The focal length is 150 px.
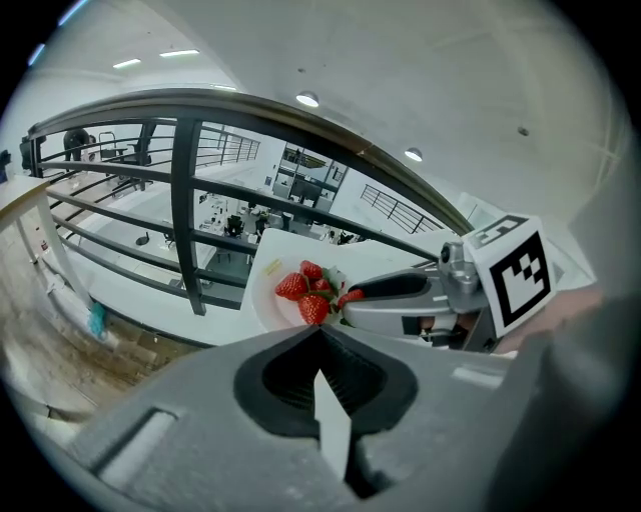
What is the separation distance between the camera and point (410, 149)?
3317 millimetres

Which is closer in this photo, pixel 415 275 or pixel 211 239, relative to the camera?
pixel 415 275

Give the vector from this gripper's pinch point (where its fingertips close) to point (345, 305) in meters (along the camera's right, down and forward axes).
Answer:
(0.017, -0.001, 0.037)

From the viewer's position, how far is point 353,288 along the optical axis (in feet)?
0.602

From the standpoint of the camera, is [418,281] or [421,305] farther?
[418,281]

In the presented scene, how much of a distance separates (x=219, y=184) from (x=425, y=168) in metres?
6.479

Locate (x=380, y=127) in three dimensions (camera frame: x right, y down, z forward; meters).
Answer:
(2.108, -4.433, 4.179)

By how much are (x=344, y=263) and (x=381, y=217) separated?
6773mm

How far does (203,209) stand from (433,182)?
7570mm

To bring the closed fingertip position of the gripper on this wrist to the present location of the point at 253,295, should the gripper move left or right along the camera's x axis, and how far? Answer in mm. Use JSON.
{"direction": "left", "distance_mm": 82}

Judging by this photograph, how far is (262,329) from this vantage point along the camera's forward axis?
0.455ft

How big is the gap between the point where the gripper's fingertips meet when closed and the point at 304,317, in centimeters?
5.0

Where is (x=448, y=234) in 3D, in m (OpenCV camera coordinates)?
(2.711, -0.403, 2.624)

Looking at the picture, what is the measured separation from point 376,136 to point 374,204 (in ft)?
9.729

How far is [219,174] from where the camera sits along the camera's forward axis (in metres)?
3.102

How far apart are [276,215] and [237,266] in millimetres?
3606

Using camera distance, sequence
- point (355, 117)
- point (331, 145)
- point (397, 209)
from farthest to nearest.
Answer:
point (397, 209), point (355, 117), point (331, 145)

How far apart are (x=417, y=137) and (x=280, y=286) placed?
591.7cm

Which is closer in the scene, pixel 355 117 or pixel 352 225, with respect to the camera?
pixel 352 225

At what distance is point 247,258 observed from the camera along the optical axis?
15.194 ft

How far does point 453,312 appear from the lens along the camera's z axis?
3.67 inches

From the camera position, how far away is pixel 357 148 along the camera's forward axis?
12.71 inches

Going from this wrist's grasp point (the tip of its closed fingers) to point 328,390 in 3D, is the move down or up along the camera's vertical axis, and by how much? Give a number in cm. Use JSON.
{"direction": "down", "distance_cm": 8.9}

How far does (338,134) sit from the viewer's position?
29.9 centimetres

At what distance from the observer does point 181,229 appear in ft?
1.252

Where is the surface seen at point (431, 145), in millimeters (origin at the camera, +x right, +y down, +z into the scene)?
(3424, -3340, 3431)

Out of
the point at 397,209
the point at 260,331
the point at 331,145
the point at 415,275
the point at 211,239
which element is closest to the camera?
the point at 260,331
